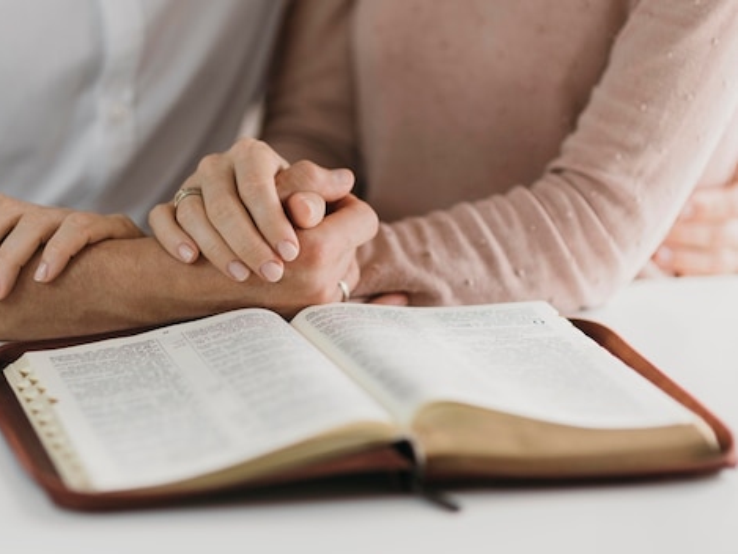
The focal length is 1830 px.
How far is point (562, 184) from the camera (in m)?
1.110
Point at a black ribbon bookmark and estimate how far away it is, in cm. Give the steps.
Pixel: (417, 479)
Edges: (394, 444), (447, 510)
Size in the image = sqrt((447 - 394)^2 + (510 - 444)^2) = 85 px
Actual size ≈ 3.8 cm
Distance = focal length * actual size / size in the image = 1830 * 3.8 / 85 = 81.8 cm
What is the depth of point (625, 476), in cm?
83.7
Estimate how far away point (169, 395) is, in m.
0.889
